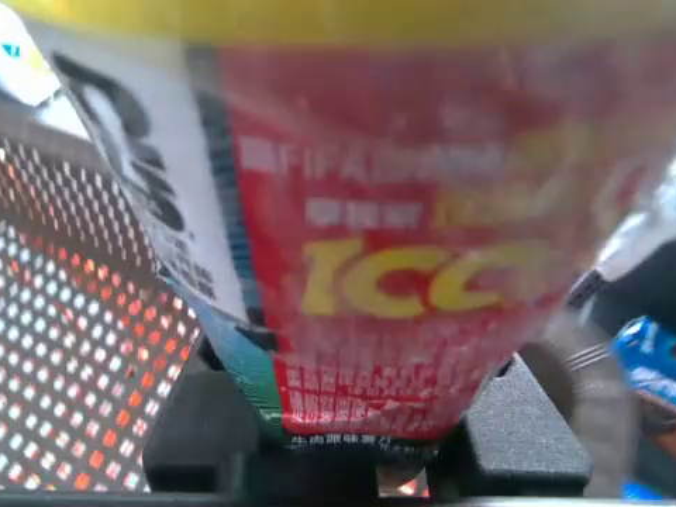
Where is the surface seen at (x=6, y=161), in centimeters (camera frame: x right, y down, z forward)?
(-19.0, -5.3, 24.8)

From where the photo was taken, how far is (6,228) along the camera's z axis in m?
0.290

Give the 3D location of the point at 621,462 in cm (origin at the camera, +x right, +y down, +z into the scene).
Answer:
(9.6, 7.1, 16.2)

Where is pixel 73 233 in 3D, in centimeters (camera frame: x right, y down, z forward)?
(-16.2, -1.3, 27.0)

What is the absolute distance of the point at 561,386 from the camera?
7.30 inches

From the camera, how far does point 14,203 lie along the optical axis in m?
0.273

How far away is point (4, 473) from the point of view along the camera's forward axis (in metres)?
0.219

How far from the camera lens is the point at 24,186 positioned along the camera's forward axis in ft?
0.845

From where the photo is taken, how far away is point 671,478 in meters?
0.484

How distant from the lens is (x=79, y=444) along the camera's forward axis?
0.746ft

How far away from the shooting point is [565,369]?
186mm

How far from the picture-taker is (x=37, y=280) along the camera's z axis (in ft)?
0.895
